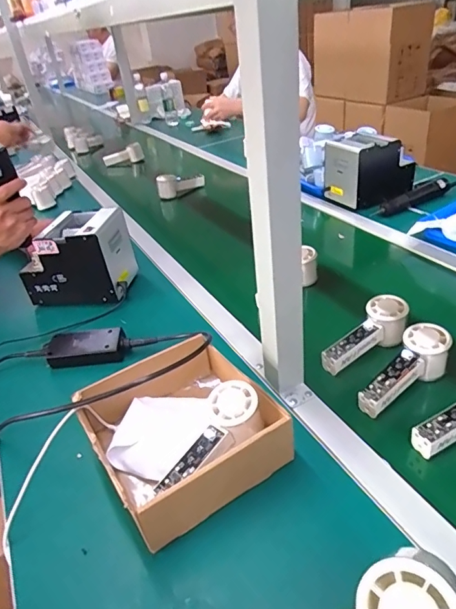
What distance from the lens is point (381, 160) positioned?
3.307 feet

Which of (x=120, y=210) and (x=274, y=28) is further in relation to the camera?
(x=120, y=210)

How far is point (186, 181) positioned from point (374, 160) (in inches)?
21.18

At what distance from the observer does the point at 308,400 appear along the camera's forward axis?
57.3 cm

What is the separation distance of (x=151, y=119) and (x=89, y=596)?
2126 millimetres

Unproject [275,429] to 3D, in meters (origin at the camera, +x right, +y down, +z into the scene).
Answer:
(0.049, 0.128, 0.449)

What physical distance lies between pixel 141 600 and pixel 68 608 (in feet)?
0.229

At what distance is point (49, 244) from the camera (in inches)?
29.78

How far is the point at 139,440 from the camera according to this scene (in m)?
0.534

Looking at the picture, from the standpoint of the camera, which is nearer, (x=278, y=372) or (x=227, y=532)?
(x=227, y=532)

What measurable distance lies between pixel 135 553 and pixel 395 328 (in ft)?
1.464

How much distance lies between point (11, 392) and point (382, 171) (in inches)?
35.32

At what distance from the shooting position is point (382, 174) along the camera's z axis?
1027 millimetres

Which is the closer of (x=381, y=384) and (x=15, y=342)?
(x=381, y=384)

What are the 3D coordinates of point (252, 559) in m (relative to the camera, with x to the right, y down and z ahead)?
(0.023, 0.243, 0.419)

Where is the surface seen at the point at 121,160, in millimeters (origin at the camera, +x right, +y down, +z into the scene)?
(-398, -538, 1637)

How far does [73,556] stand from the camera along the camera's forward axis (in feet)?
1.446

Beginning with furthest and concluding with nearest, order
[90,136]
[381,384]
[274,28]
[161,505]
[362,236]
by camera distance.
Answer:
[90,136] → [362,236] → [381,384] → [161,505] → [274,28]

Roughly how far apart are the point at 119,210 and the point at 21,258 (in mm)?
249

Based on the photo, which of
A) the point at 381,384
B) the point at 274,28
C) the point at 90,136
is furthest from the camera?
the point at 90,136

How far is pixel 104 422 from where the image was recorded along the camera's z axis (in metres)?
0.557

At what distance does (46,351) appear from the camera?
680 millimetres

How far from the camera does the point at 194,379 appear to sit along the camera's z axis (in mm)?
614
